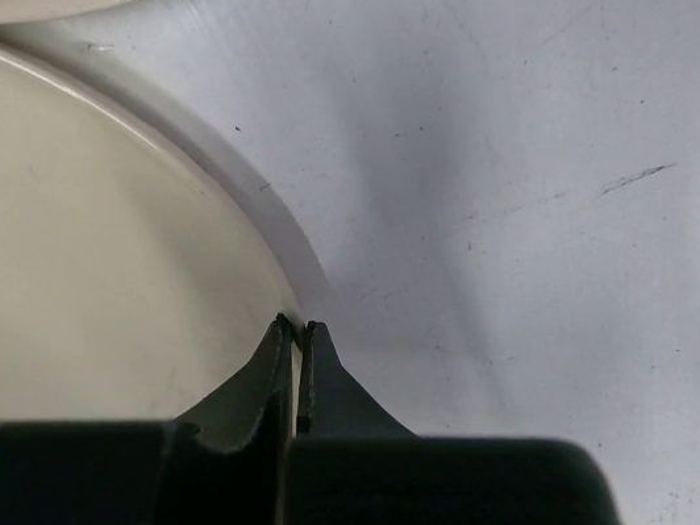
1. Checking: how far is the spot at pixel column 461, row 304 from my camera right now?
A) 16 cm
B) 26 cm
A) 16 cm
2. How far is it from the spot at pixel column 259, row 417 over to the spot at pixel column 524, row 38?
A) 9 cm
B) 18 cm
A) 9 cm
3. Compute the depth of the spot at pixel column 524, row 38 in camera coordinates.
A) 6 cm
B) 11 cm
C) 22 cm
B) 11 cm
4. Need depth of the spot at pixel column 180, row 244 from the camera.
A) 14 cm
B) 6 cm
A) 14 cm
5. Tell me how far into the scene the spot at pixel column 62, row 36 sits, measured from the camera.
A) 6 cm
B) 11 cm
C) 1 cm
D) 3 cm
B) 11 cm
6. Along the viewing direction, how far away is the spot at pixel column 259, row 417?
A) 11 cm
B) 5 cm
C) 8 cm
C) 8 cm
